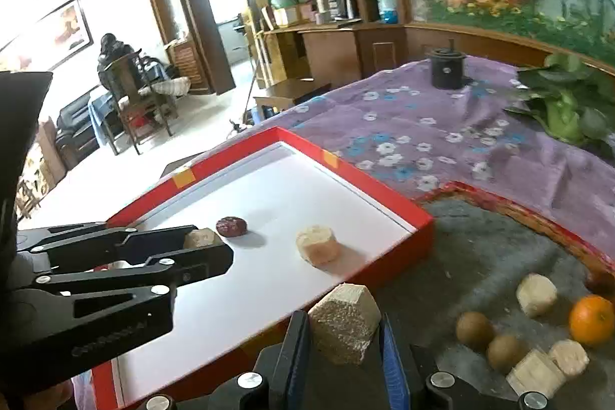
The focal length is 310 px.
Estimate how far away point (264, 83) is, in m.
2.020
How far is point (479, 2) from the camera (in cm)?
89.9
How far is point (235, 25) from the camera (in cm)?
347.0
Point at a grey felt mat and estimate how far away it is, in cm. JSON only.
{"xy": [512, 268], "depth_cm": 19.3}
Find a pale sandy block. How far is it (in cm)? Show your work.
Position in the image: (344, 329)
Edge pixels: (318, 348), (376, 304)
Span in the image = √((376 − 318)² + (348 − 304)²) = 73 px
True span ≈ 2.9 cm
Distance = focal length × true span / span in the image = 310 × 2.9 / 73 = 12.3 cm
